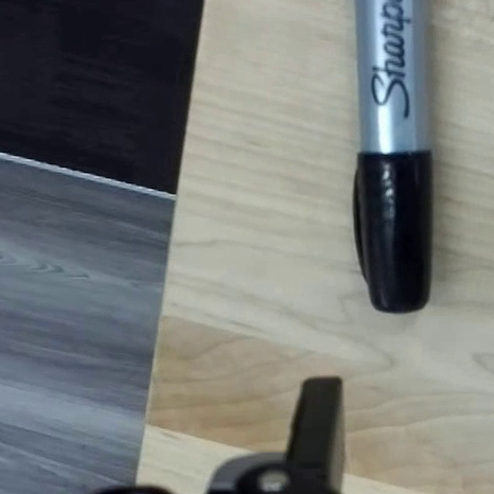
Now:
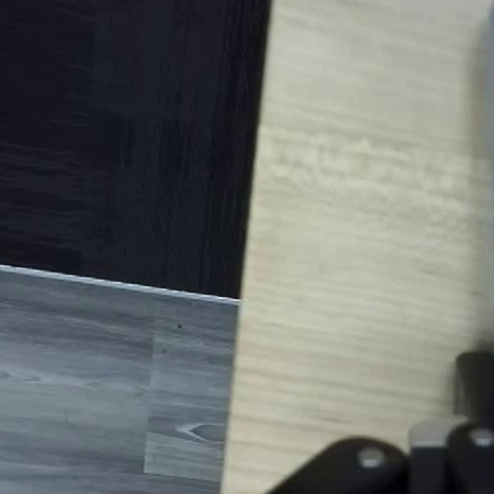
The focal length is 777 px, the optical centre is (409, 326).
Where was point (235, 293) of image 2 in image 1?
hidden
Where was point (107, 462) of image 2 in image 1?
[142, 359]
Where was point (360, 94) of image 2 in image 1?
out of view
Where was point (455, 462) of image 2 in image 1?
on the gripper
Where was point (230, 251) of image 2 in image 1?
hidden
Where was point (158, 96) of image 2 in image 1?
hidden
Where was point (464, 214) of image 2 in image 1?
out of view
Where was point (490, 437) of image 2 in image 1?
on the gripper
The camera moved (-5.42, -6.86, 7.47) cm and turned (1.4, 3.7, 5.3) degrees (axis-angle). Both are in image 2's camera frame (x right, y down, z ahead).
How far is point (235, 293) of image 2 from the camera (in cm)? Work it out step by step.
Same point in image 1: hidden, so can't triangulate
Depth ≈ 100.5 cm
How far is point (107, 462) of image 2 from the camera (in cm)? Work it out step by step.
Same point in image 1: (142, 359)
Lens distortion: small
Corrected for the turn = (142, 359) rotated by (-1.4, -3.7, -5.3) degrees = (89, 407)
Parallax in y = 407 - 462 = -55 px
Pixels from centre = 407 - 326 = 81 px
Depth = (focal length × move down - pixels from centre × move ahead) / parallax = (777 × (-6.86) - 81 × 7.47) / (-55) = (-5330.22 - 605.07) / (-55) = -5935.29 / (-55) = 107.9 cm
